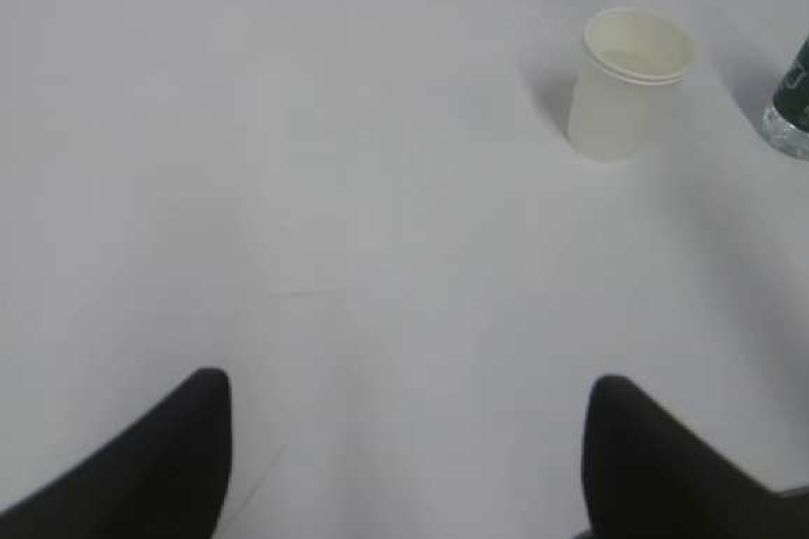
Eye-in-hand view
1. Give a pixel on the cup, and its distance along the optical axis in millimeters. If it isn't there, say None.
<630, 83>, 426 mm
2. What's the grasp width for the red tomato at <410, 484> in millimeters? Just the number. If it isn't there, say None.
None
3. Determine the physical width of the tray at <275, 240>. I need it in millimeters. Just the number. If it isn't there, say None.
None
